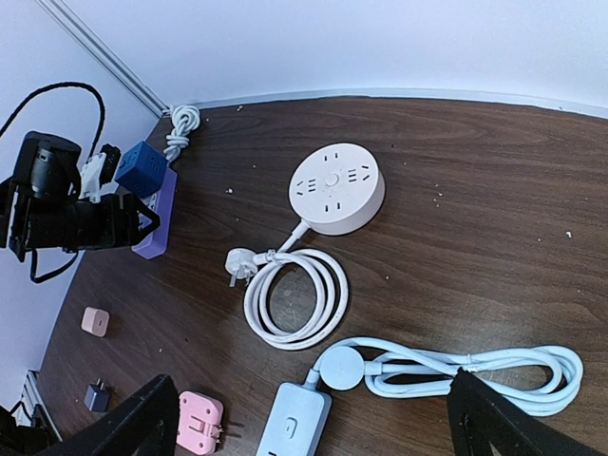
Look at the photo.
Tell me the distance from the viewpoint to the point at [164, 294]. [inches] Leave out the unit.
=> 16.1
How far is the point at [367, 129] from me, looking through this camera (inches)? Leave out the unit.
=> 15.3
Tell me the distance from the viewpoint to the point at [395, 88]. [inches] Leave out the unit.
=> 15.9
